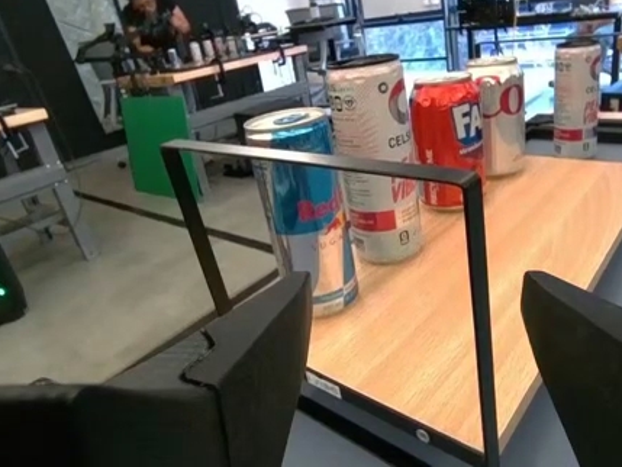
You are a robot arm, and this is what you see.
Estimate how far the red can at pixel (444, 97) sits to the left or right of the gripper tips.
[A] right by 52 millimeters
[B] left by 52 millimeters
A
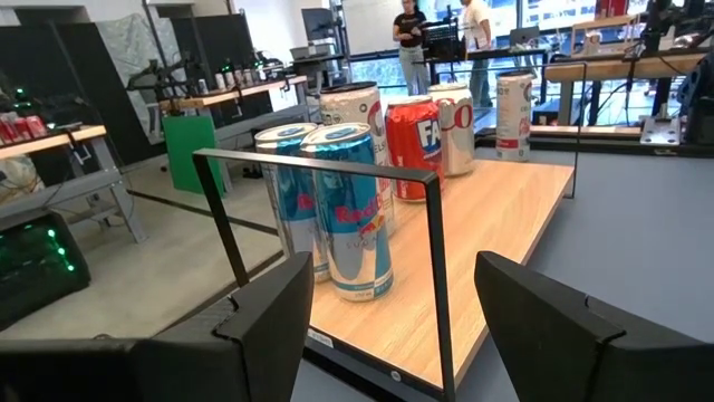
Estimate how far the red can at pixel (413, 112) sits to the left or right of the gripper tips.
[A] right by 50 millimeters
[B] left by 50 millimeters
A
